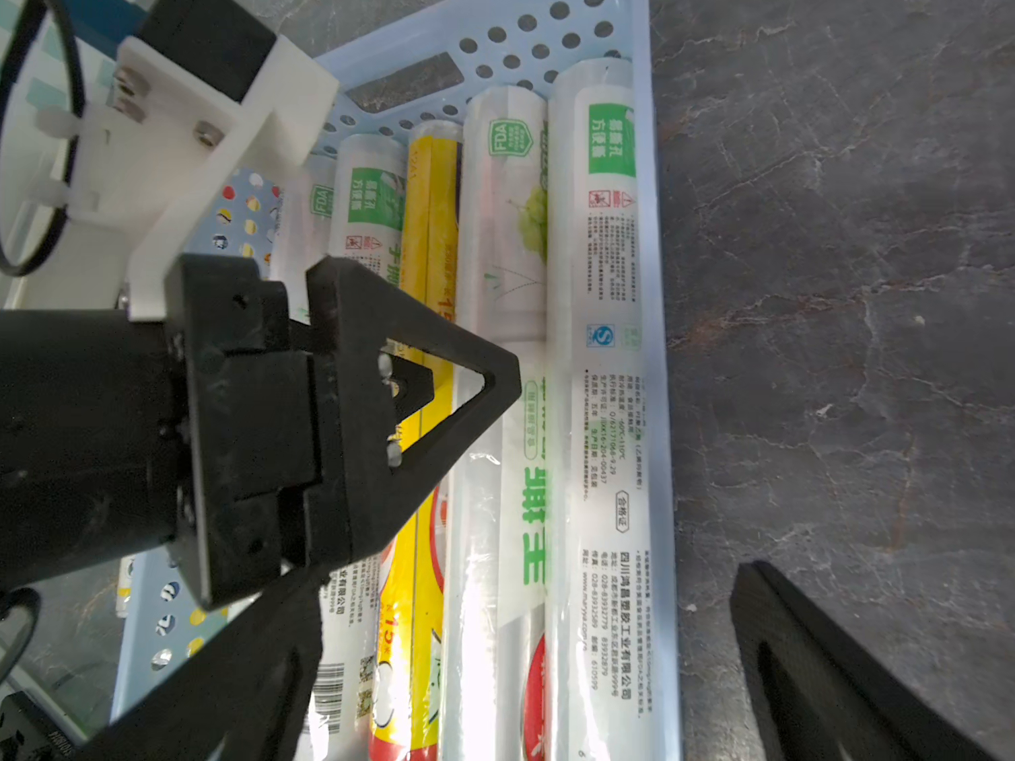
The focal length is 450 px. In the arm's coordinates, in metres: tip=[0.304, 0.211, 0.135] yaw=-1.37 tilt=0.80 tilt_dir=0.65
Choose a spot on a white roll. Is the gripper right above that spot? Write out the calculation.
White roll: at (598, 490)
Where the gripper would land: (615, 546)
Offset right in the image ≈ -0.004 m
Offset up in the image ≈ 0.018 m
Image right, in the arm's axes = (cos(yaw), sin(yaw)) = (cos(-1.37), sin(-1.37)) = (0.199, -0.980)
Image up, in the arm's axes = (-sin(yaw), cos(yaw)) = (0.980, 0.199)
Move = offset right · image right + offset up · image up = -0.004 · (0.199, -0.980) + 0.018 · (0.980, 0.199) = (0.017, 0.008) m
Target = tip + move = (0.304, 0.211) + (0.017, 0.008) = (0.321, 0.219) m
Length of the move = √(0.017² + 0.008²) = 0.019 m
Lined up (within 0.02 m)? 0.019 < 0.02, so yes
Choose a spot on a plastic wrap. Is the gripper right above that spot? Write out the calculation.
Plastic wrap: at (495, 591)
Where the gripper would land: (615, 546)
Offset right in the image ≈ -0.052 m
Offset up in the image ≈ -0.021 m
Image right, in the arm's axes = (cos(yaw), sin(yaw)) = (cos(-1.37), sin(-1.37)) = (0.199, -0.980)
Image up, in the arm's axes = (-sin(yaw), cos(yaw)) = (0.980, 0.199)
Move = offset right · image right + offset up · image up = -0.052 · (0.199, -0.980) + (-0.021) · (0.980, 0.199) = (-0.031, 0.047) m
Target = tip + move = (0.304, 0.211) + (-0.031, 0.047) = (0.273, 0.258) m
Length of the move = √((-0.031)² + 0.047²) = 0.056 m
Lined up (within 0.02 m)? 0.056 ≥ 0.02, so no
